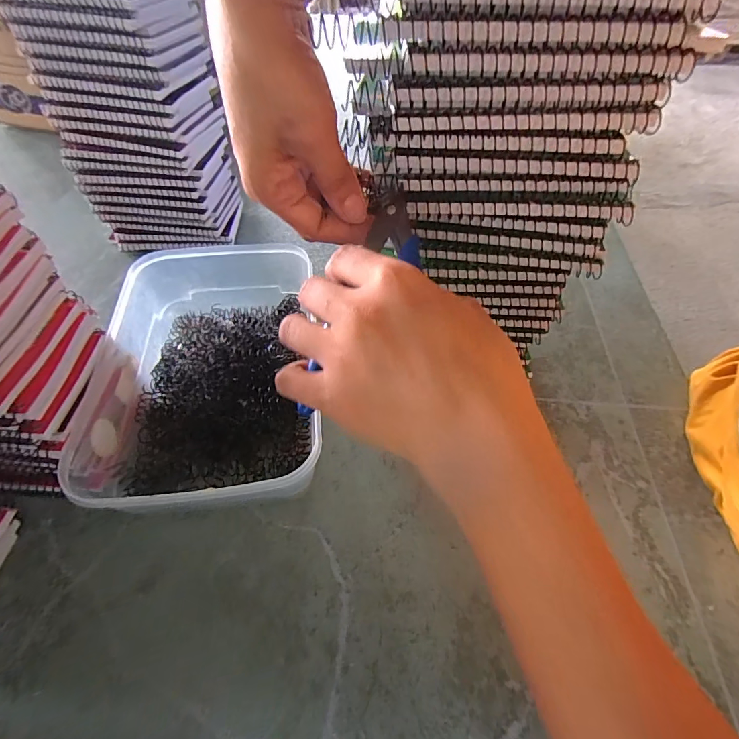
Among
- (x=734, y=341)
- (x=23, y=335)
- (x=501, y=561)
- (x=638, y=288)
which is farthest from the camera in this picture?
(x=734, y=341)

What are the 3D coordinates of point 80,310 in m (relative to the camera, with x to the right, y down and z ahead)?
(-0.196, -0.040, 0.275)

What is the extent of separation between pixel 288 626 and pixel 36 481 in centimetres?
21.6

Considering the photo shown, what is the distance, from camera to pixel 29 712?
0.238 metres

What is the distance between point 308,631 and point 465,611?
0.101m

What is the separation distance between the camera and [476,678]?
24.2 cm

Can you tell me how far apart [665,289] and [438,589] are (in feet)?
6.892

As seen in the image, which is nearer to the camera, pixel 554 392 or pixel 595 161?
pixel 595 161

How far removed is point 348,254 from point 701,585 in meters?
0.318

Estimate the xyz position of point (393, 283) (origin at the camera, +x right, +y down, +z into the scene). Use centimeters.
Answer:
(1.0, -3.4, 16.1)

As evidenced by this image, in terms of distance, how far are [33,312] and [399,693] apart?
1.042 ft

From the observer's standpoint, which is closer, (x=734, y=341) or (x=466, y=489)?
(x=466, y=489)

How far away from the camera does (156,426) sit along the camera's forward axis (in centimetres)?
32.9

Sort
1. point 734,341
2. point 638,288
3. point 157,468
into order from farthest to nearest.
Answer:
1. point 734,341
2. point 638,288
3. point 157,468

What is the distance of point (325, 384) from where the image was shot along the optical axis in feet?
0.575

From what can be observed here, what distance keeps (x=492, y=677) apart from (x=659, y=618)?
4.60 inches

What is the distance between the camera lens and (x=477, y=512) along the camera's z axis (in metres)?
0.151

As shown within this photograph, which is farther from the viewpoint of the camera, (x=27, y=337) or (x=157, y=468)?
(x=157, y=468)

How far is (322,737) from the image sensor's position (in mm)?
228

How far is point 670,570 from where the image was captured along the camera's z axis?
277 millimetres

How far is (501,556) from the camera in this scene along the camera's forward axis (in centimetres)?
14.7

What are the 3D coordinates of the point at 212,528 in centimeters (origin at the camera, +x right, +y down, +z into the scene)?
(-11.5, 11.7, 29.6)

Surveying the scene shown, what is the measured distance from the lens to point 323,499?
30.6 cm
